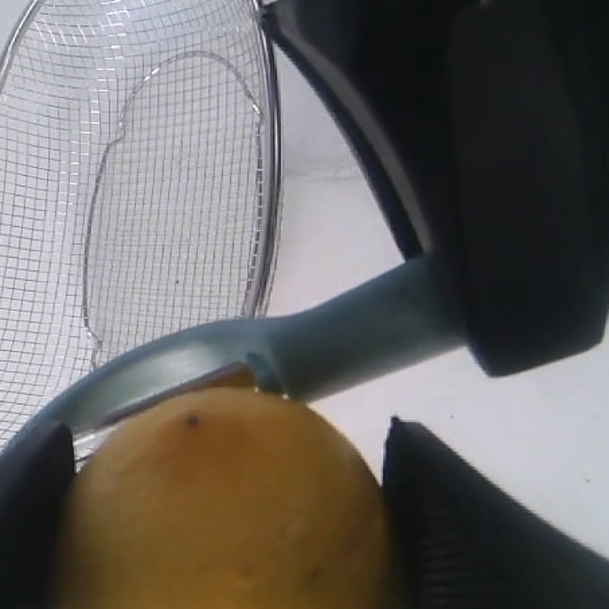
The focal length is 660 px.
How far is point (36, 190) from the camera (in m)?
0.41
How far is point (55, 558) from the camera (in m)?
0.10
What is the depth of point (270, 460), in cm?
9.3
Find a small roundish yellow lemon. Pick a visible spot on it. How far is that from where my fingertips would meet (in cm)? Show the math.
Where the fingertips would meet: at (230, 469), depth ≈ 12.0 cm
Small roundish yellow lemon: at (225, 523), depth ≈ 8.7 cm
Forward = object depth − fingertip depth = 8.7 − 12.0 = -3.3 cm
Right of the fingertips ≈ -0.1 cm
Down from the fingertips ≈ -0.2 cm
Straight-line distance = √(forward² + right² + down²) = √((-3.3)² + (-0.1)² + (-0.2)²) = 3.3 cm
